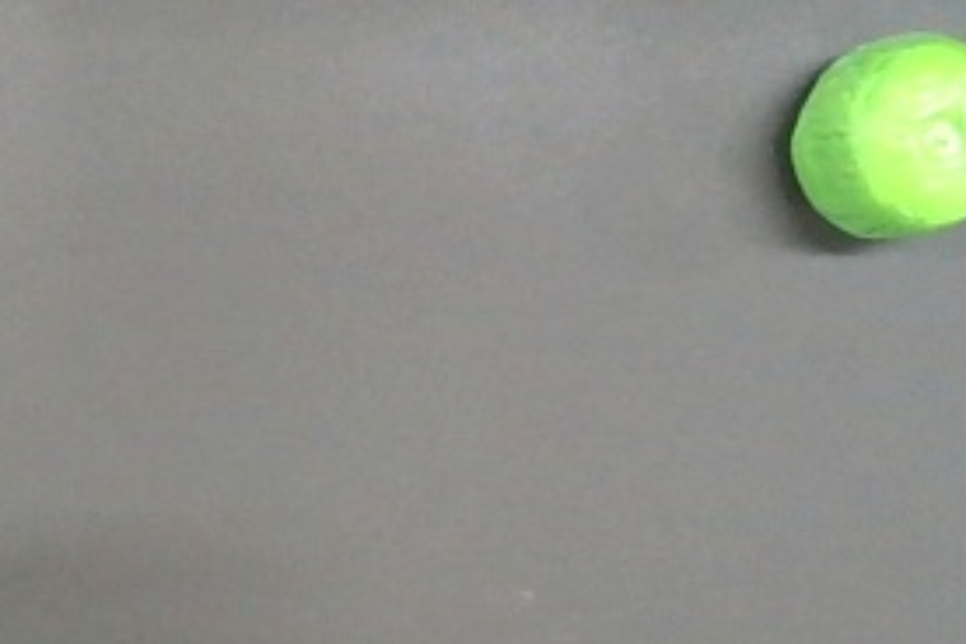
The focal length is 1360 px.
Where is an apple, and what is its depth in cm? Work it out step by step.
Location: (908, 138)
Edges: (880, 39), (928, 232)
Apparent size = sqrt((928 - 880)^2 + (232 - 39)^2) = 199 px
True size: about 7.1 cm
Depth = focal length * true size / apparent size = 1360 * 7.1 / 199 = 48.5 cm
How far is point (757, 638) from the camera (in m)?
0.570
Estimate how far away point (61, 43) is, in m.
0.533
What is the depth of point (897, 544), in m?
0.559
